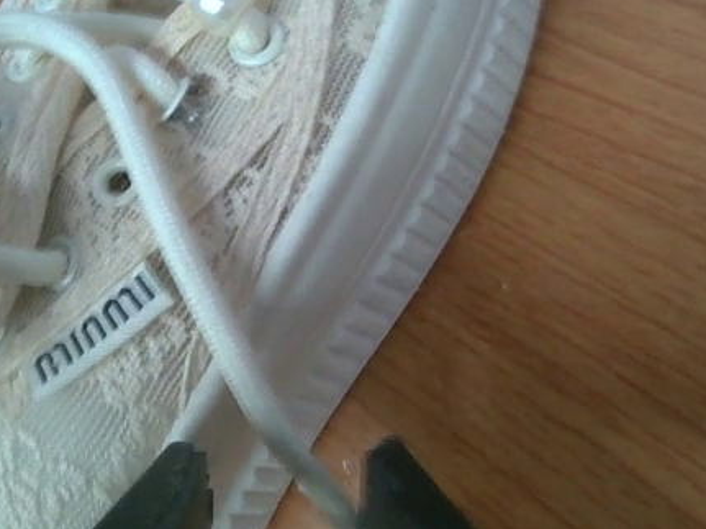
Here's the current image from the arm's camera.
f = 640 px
If the shoe seen at column 169, row 256 had to be moved to sit on the centre marker, should it go right or left? right
For an observer opposite the camera and looking at it, does the ribbed sole seen at column 470, row 125 appear to the right of the shoe seen at column 169, row 256? no
Which direction, left or right, would a camera pan that heads toward the ribbed sole seen at column 470, row 125? right
